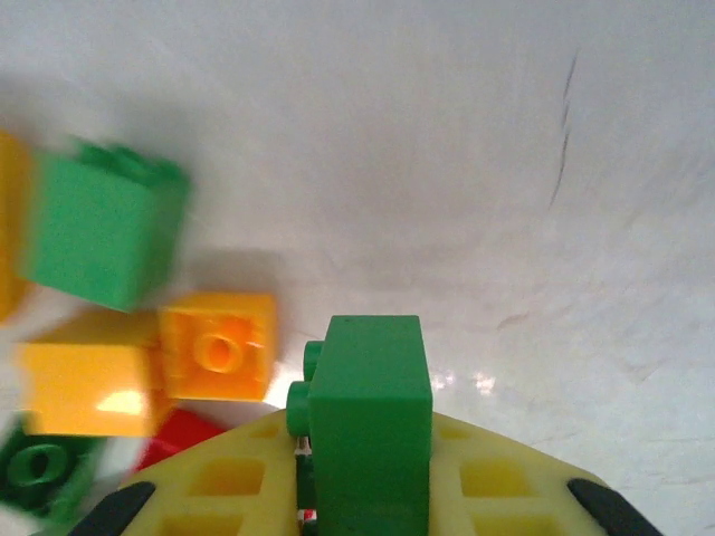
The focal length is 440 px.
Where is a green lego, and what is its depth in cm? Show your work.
Pixel: (363, 410)
Endpoints: (288, 426), (430, 426)
Apparent span = 430 − 288 = 142 px
Physical span ≈ 2.4 cm
Distance = focal length × physical span / apparent span = 440 × 2.4 / 142 = 7.4 cm
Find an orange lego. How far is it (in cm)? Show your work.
Pixel: (217, 334)
Endpoints: (218, 293), (218, 399)
Apparent span = 399 − 293 = 106 px
Physical span ≈ 3.5 cm
Distance = focal length × physical span / apparent span = 440 × 3.5 / 106 = 14.5 cm
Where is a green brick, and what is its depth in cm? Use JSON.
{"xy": [46, 469], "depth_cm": 15.7}
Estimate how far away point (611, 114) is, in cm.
13.8
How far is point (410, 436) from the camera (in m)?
0.069
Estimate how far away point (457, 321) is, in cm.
15.7
